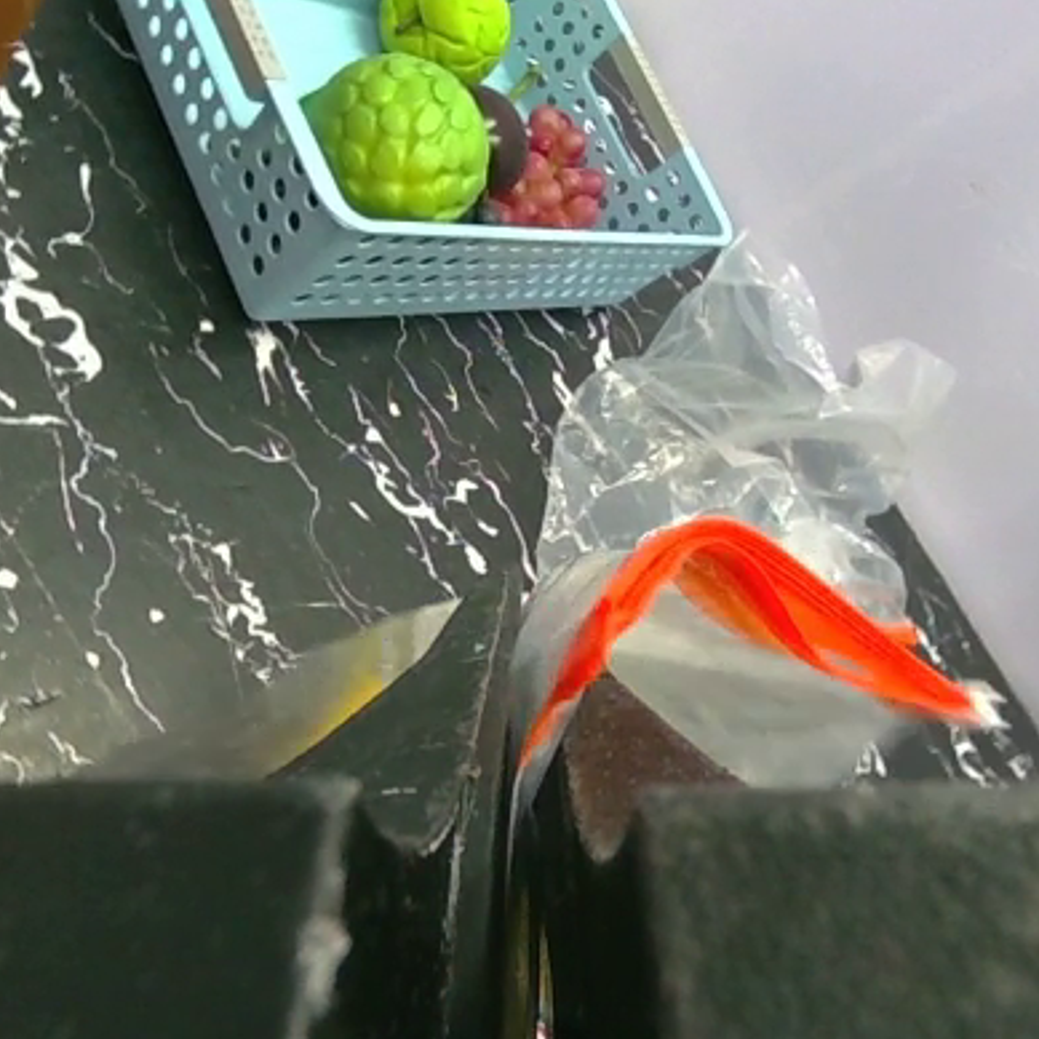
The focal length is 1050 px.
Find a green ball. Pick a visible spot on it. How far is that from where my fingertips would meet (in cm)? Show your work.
Where the fingertips would meet: at (520, 607), depth: about 14.9 cm
Green ball: at (401, 132), depth: about 38.9 cm
Forward = object depth - fingertip depth = 38.9 - 14.9 = 24.0 cm
Right of the fingertips: about -4.7 cm
Down from the fingertips: about -14.6 cm
Straight-line distance = sqrt(forward^2 + right^2 + down^2) = sqrt(24.0^2 + (-4.7)^2 + (-14.6)^2) = 28.5 cm
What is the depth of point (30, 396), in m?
0.352
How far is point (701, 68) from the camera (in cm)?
83.3
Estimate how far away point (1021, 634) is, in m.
0.806
